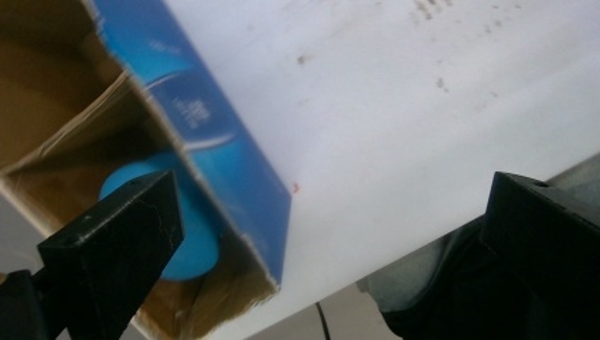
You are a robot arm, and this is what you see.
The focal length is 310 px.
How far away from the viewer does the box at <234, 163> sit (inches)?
9.1 inches.
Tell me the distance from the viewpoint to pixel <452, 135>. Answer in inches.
13.0 inches.
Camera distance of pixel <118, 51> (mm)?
154 millimeters.
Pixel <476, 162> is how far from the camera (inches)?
13.4 inches.
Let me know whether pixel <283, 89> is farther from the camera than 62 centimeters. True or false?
False.
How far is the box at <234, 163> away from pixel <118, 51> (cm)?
10.3 centimeters.
